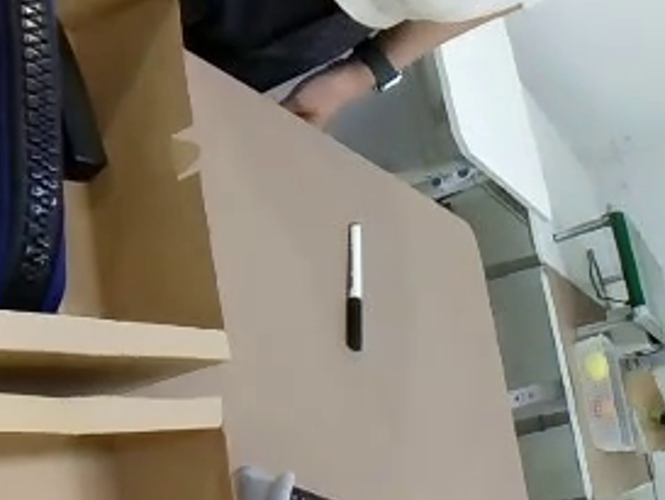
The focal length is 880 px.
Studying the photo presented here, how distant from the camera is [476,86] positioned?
4.949ft

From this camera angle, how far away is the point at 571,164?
102.56 inches

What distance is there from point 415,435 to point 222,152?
0.35 m

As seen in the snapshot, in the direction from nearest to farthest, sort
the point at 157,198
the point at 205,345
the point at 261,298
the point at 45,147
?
the point at 45,147
the point at 205,345
the point at 157,198
the point at 261,298

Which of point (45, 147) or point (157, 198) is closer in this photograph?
point (45, 147)

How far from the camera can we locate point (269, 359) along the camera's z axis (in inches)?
25.95

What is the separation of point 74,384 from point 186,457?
0.07 m

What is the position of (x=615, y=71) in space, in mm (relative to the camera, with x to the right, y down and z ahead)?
(985, -653, 3000)

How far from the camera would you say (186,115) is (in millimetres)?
496

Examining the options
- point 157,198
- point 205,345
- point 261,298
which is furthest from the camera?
point 261,298

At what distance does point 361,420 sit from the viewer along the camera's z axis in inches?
30.09

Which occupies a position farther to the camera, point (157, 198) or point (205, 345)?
point (157, 198)

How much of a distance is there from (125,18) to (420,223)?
1.882ft

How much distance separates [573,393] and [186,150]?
5.372ft

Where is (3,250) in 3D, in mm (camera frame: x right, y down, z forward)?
(-131, -3, 336)

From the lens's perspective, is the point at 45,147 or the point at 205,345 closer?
the point at 45,147

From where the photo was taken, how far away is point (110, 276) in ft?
1.66

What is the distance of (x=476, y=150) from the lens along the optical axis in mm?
1395

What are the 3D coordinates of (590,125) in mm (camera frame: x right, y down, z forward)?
(995, -503, 3341)

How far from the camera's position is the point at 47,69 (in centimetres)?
38.3

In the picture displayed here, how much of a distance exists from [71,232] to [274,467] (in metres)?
0.24

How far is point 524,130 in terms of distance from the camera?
1.79 m

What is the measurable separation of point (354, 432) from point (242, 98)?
0.981 ft
